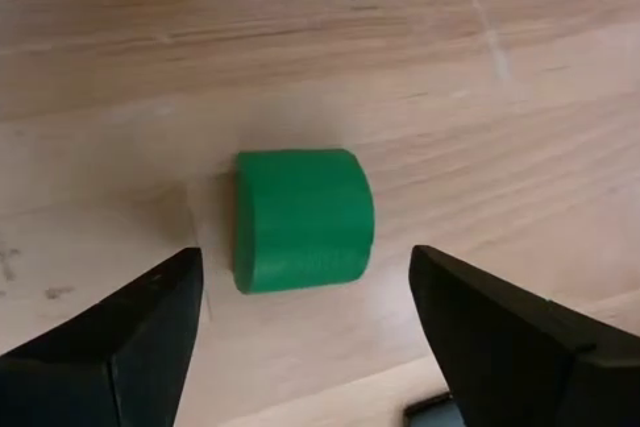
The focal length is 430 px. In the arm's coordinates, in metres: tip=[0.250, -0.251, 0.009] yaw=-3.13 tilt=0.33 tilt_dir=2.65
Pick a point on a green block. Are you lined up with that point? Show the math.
Green block: at (302, 220)
Where the gripper would land: (302, 268)
Offset right in the picture ~ -0.002 m
Offset up in the picture ~ 0.016 m
Picture right, in the arm's axes = (cos(yaw), sin(yaw)) = (cos(-3.13), sin(-3.13)) = (-1.000, -0.012)
Picture up, in the arm's axes = (-sin(yaw), cos(yaw)) = (0.012, -1.000)
Move = offset right * picture right + offset up * picture up = -0.002 * (-1.000, -0.012) + 0.016 * (0.012, -1.000) = (0.002, -0.016) m
Goal = tip + move = (0.250, -0.251) + (0.002, -0.016) = (0.252, -0.267) m
Distance to move = sqrt(0.002**2 + (-0.016)**2) = 0.016 m
Lined up (within 0.02 m)? 0.016 < 0.02, so yes
